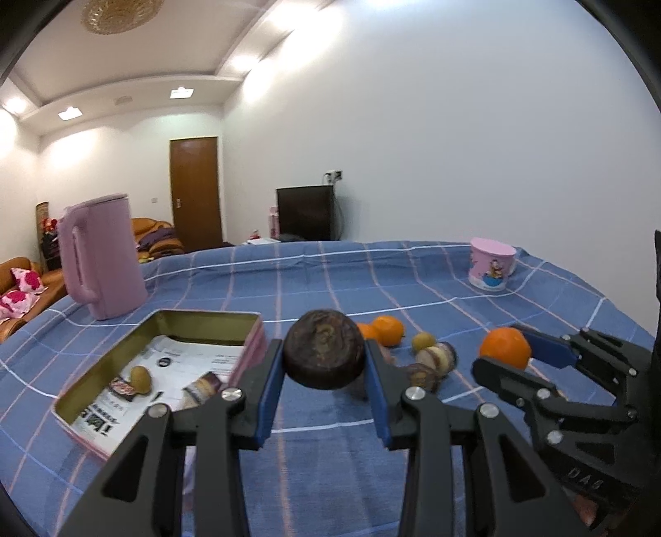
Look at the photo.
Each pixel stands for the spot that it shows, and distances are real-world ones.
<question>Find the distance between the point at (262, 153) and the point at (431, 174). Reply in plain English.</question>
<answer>A string stretched from the point at (262, 153) to the point at (431, 174) would measure 212.9 cm.</answer>
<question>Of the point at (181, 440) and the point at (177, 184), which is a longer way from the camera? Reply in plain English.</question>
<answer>Between the point at (177, 184) and the point at (181, 440), the one that lies farther from the camera is the point at (177, 184).</answer>
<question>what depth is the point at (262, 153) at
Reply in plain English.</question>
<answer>The z-distance from the camera to the point at (262, 153) is 258.4 cm.</answer>
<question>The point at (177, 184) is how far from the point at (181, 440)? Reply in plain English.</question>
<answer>The point at (181, 440) and the point at (177, 184) are 449.1 cm apart.</answer>
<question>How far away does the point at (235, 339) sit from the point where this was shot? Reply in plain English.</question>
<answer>The depth of the point at (235, 339) is 27.6 cm.</answer>
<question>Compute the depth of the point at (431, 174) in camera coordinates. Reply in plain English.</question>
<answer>The estimated depth of the point at (431, 174) from the camera is 114.1 cm.</answer>
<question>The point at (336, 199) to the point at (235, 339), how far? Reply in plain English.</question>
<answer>A straight line from the point at (336, 199) to the point at (235, 339) would be 168.0 cm long.</answer>
